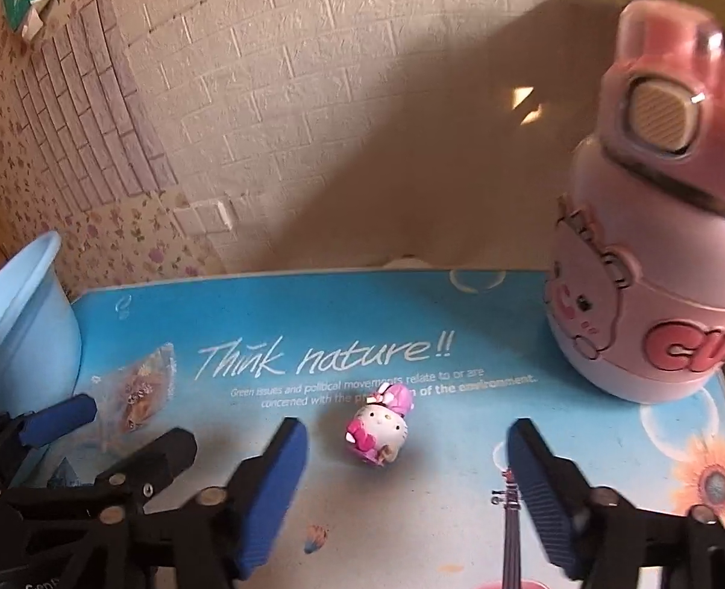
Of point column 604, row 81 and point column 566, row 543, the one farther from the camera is point column 604, row 81.
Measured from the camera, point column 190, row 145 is 76.1 cm away.
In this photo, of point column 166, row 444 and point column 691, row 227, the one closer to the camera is point column 691, row 227.
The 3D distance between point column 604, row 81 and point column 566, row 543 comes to 14.7 cm.
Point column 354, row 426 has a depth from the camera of 14.1 cm.
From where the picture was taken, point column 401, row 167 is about 71.5 cm away.
